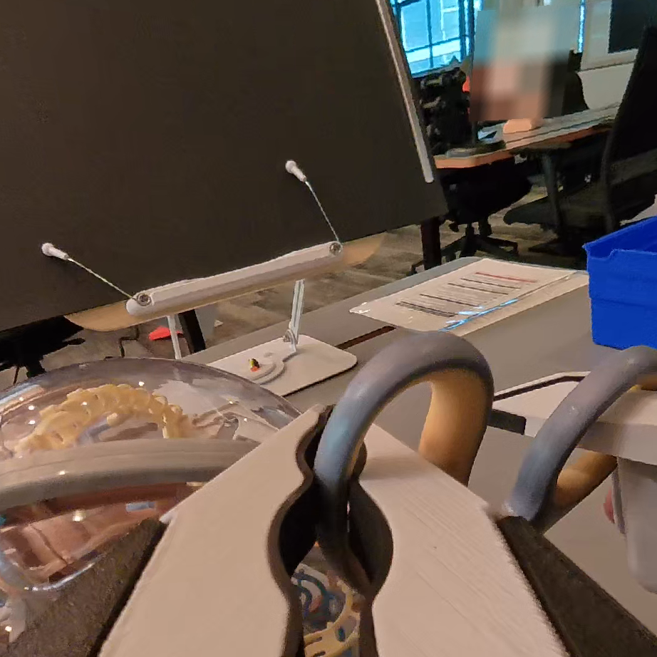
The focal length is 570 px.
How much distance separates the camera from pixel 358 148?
63.3 centimetres

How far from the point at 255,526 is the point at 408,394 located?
1.652 ft

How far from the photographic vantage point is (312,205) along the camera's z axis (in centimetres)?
60.9

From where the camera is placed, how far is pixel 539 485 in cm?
14.6

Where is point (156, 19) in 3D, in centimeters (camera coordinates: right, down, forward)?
(-15.2, -25.8, 59.5)

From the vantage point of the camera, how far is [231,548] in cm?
8.4

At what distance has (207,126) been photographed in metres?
0.592

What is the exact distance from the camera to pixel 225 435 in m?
0.169

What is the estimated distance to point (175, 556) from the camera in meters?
0.082

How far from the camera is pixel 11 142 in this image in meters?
0.544

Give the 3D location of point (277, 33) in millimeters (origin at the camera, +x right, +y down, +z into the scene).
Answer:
(-47, -262, 626)

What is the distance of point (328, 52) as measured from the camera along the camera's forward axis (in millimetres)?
639

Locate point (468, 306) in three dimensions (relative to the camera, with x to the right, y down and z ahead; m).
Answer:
(0.189, -0.018, 0.803)
